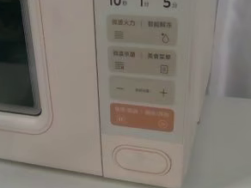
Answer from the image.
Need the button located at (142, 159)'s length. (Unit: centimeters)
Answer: My estimate is 5.7 centimeters.
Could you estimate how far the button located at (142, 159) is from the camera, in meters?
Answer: Looks like 0.324 meters.
